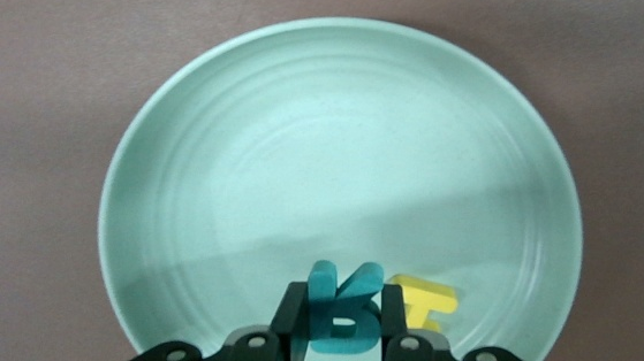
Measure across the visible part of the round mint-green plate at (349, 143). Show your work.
True size ~ 18.4 cm
Opposite edges: (106, 180), (576, 196)
Apparent size = sqrt((576 - 106)**2 + (196 - 180)**2) = 470 px
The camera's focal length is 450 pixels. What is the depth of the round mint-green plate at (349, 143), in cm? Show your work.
Depth = focal length * true size / apparent size = 450 * 18.4 / 470 = 17.6 cm
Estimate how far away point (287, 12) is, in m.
0.185
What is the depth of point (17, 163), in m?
0.203
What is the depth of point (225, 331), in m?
0.217
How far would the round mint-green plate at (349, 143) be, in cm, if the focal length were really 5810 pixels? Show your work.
Depth = focal length * true size / apparent size = 5810 * 18.4 / 470 = 227.5 cm
